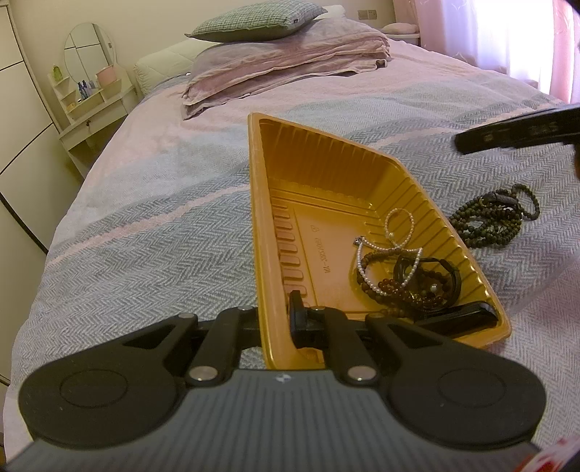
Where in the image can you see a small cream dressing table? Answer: (94, 105)
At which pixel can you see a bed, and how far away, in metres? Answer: (163, 203), 0.44 metres
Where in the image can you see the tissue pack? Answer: I'd need a view that shows the tissue pack, and this one doesn't.
